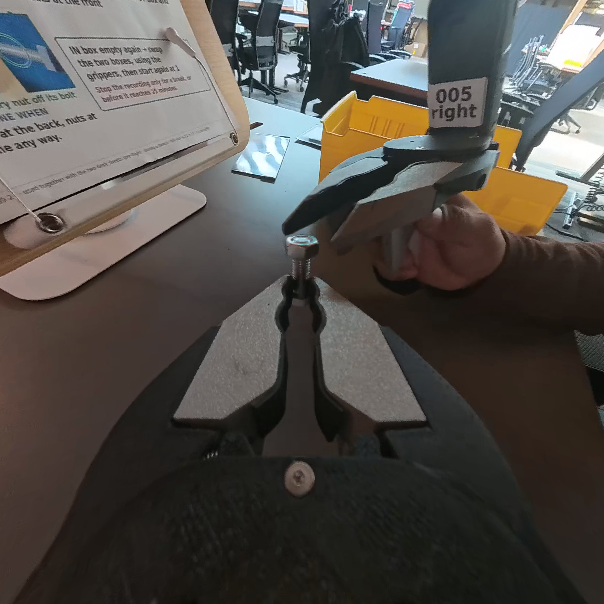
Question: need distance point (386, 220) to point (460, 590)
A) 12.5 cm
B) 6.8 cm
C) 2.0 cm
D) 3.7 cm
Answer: A

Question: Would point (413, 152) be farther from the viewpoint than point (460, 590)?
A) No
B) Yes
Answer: B

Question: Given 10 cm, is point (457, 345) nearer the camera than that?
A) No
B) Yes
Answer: A

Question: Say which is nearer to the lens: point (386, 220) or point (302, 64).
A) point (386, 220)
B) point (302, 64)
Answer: A

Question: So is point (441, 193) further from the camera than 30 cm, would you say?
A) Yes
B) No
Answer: B

